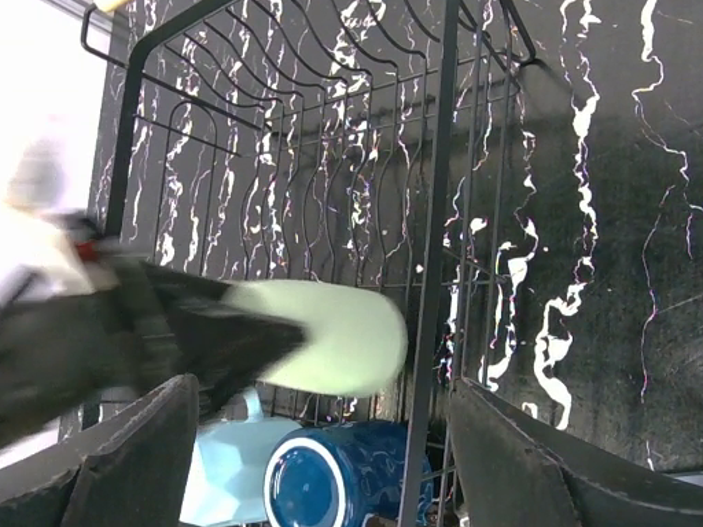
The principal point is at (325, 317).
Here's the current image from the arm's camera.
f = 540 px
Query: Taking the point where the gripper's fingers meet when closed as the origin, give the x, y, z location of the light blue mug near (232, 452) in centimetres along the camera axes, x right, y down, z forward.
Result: (-6.5, 7.8, 23.9)
